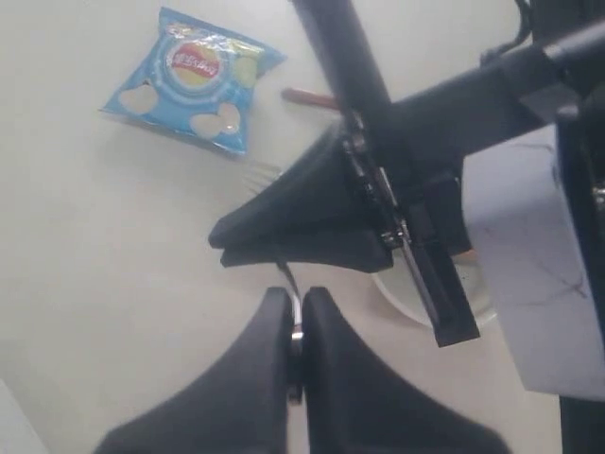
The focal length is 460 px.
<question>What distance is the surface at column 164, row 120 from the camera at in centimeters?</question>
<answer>Its depth is about 41.1 cm.</answer>
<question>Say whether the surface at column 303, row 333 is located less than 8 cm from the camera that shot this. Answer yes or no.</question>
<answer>no</answer>
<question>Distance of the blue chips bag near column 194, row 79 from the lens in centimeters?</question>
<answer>I'd estimate 41.4 cm.</answer>
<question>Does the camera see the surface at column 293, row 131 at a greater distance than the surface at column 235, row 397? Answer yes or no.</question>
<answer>yes</answer>
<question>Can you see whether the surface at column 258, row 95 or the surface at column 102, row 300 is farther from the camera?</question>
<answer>The surface at column 258, row 95 is further away.</answer>
